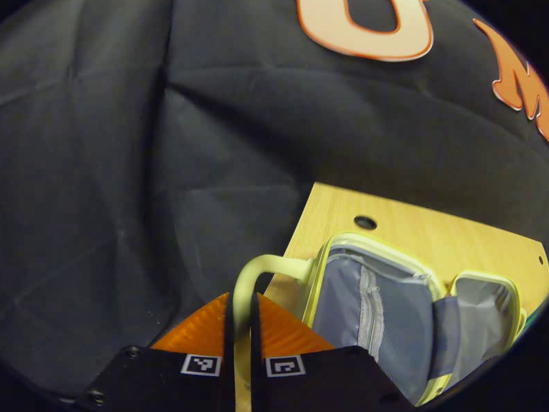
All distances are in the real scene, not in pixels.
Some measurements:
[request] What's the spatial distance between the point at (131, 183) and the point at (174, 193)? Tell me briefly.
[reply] My estimate is 15.5 centimetres.
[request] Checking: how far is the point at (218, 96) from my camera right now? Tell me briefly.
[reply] Its depth is about 45.8 centimetres.
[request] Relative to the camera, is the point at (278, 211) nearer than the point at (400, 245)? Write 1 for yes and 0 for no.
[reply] 0
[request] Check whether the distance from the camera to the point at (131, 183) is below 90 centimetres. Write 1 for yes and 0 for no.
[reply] 1
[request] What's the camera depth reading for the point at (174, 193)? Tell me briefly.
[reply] That's 55.1 centimetres.
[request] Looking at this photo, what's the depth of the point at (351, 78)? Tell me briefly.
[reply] The camera is 36.6 centimetres from the point at (351, 78).
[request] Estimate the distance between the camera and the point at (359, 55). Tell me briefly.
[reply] Depth: 32.1 centimetres.
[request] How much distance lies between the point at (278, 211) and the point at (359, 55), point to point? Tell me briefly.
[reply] It's about 52.6 centimetres.
